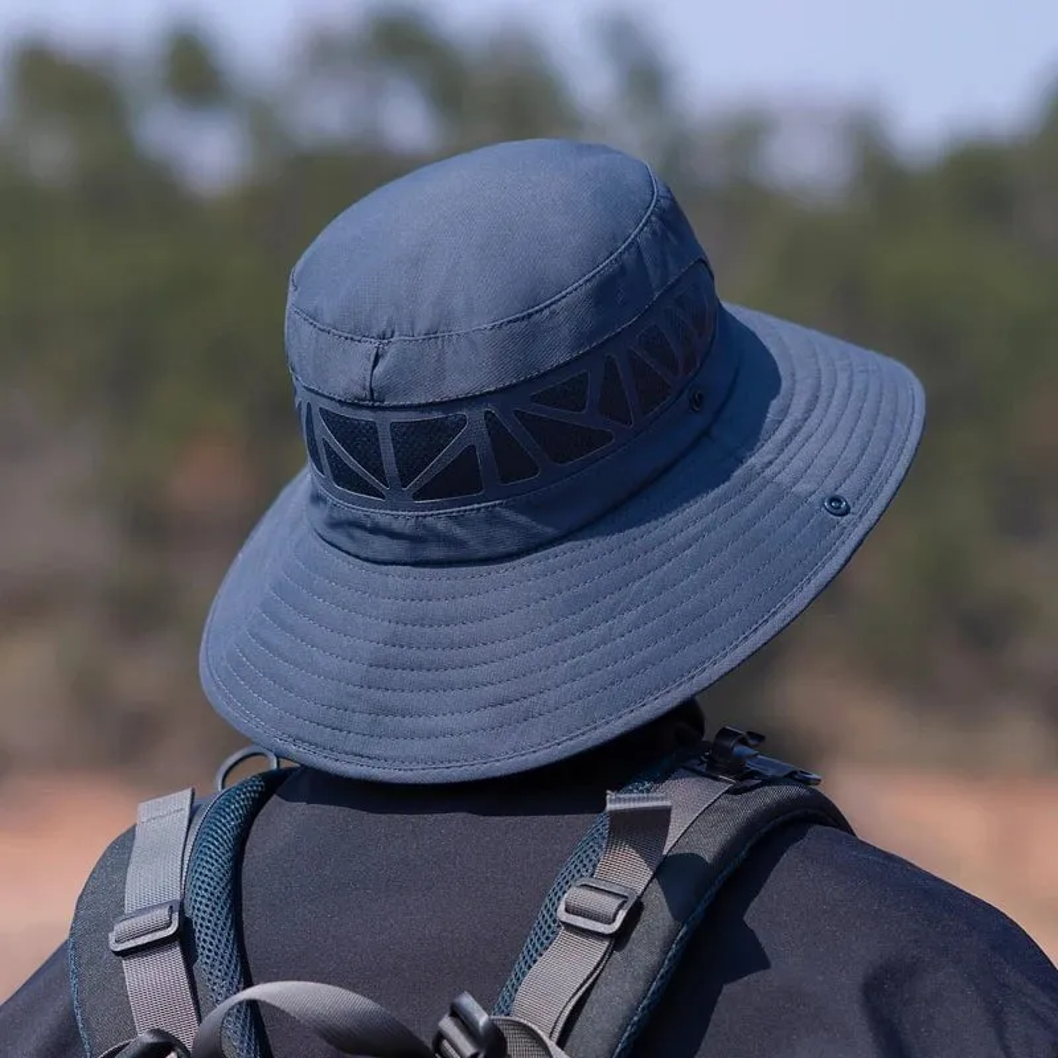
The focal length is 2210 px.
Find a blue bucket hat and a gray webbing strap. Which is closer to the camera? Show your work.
Blue bucket hat: pixel (534, 474), depth: about 102.6 cm
Gray webbing strap: pixel (609, 894), depth: about 92.1 cm
Compare the depths: 92.1 < 102.6
Closer to the camera: gray webbing strap
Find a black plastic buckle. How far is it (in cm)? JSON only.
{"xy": [749, 759], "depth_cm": 98.8}
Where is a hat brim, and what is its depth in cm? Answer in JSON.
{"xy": [571, 593], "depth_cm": 103.2}
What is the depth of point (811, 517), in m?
1.070
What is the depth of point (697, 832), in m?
0.938
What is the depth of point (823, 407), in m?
1.160
